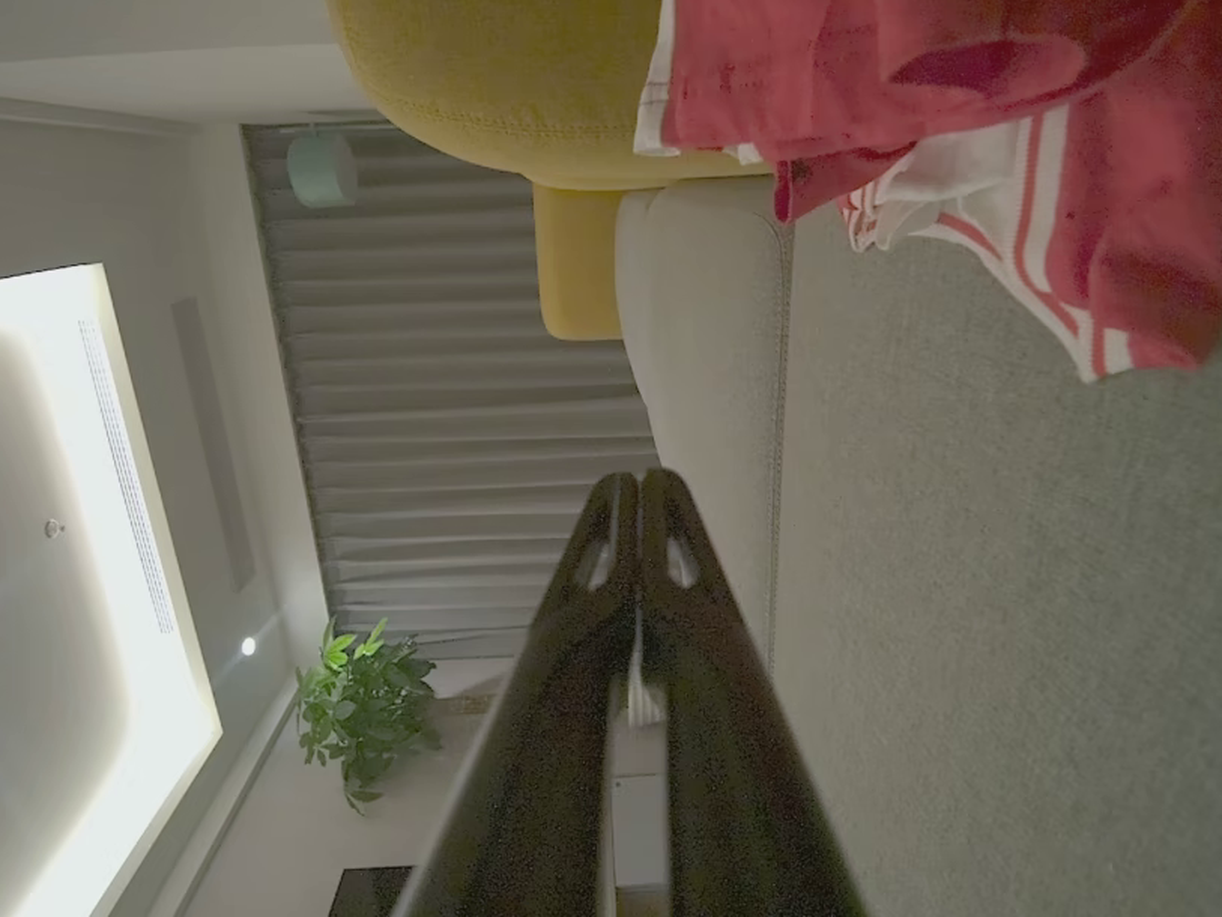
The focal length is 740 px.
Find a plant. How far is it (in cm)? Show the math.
Pixel: (367, 696)
Opposite edges: (305, 754), (419, 655)
Size in pixels = sqrt((419 - 305)^2 + (754 - 655)^2) = 151 px
Real size: about 70.1 cm
Depth = focal length * real size / size in pixels = 740 * 70.1 / 151 = 343.5 cm
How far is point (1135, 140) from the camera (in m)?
0.130
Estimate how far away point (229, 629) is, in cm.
377.1
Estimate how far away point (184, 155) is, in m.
3.521
